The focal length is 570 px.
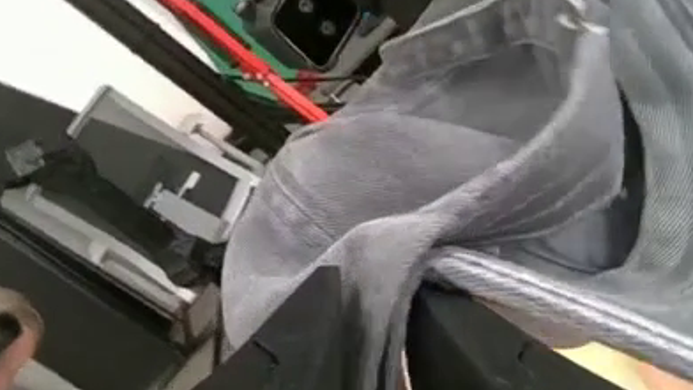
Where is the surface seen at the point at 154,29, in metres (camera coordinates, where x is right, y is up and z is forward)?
(-0.230, 0.199, 0.670)

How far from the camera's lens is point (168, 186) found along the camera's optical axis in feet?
6.937

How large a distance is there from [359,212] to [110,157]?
205.9 centimetres

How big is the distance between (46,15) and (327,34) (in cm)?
277.8

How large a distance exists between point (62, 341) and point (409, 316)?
3352 millimetres

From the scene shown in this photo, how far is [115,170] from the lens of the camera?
201.6cm

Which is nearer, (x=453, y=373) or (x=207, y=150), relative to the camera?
(x=453, y=373)

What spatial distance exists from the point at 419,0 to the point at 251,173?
2095 mm

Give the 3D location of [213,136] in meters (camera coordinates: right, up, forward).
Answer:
(-0.542, 0.236, 2.292)

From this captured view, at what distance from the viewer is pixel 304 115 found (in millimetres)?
701

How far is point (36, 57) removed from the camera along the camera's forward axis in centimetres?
265.6

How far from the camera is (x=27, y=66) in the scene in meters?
2.665

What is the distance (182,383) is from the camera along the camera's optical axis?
9.815 ft

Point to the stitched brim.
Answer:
(596,313)

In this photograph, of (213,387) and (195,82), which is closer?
(213,387)

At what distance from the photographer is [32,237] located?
2694 mm

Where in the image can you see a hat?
(578,136)

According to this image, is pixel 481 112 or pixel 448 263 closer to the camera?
pixel 448 263

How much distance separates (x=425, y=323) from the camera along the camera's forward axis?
86 mm
